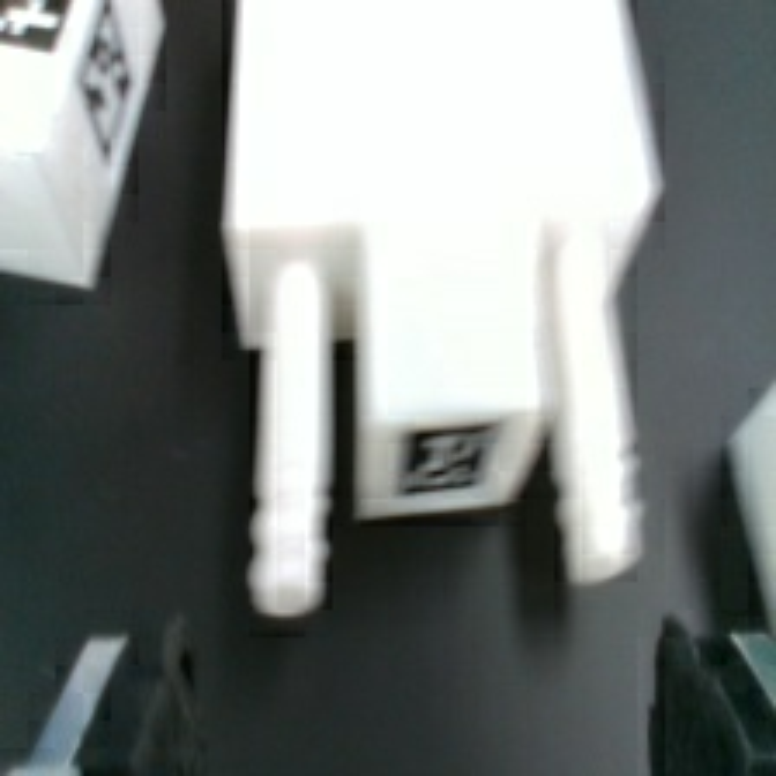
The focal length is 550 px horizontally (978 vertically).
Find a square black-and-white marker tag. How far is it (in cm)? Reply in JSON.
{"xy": [445, 462], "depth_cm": 12.6}
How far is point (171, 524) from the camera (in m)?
0.136
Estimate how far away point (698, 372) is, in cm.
15.5
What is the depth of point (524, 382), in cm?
11.7
